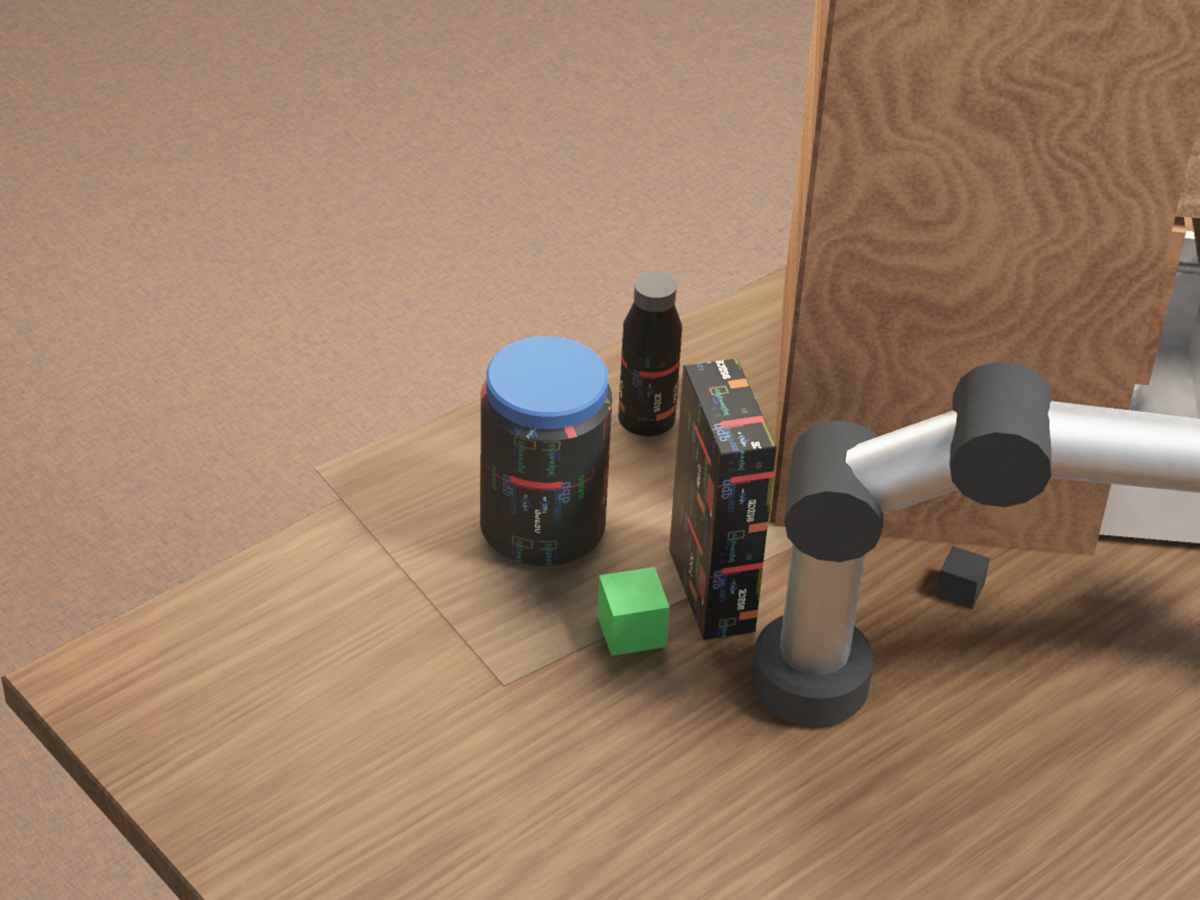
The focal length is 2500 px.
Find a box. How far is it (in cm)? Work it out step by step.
Pixel: (721, 497)
Edges: (711, 638), (733, 359)
Span in the image = √((733 - 711)² + (638 - 359)²) = 280 px
Physical span ≈ 19.0 cm
Depth = focal length · physical span / span in the image = 2500 · 19.0 / 280 = 169.6 cm
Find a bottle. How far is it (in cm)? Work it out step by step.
Pixel: (650, 357)
Edges: (622, 351), (680, 355)
Span in the image = √((680 - 622)² + (355 - 351)²) = 58 px
Physical span ≈ 4.1 cm
Depth = focal length · physical span / span in the image = 2500 · 4.1 / 58 = 176.7 cm
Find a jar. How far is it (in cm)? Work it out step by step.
Pixel: (544, 451)
Edges: (546, 336), (546, 565)
Span in the image = 565 - 336 = 229 px
Physical span ≈ 15.8 cm
Depth = focal length · physical span / span in the image = 2500 · 15.8 / 229 = 172.5 cm
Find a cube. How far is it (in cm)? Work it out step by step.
Pixel: (962, 577)
Edges: (954, 602), (970, 552)
Span in the image = √((970 - 954)² + (602 - 552)²) = 52 px
Physical span ≈ 3.5 cm
Depth = focal length · physical span / span in the image = 2500 · 3.5 / 52 = 168.3 cm
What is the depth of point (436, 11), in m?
3.749
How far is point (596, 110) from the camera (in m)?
3.574
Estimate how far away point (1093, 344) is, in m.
1.623
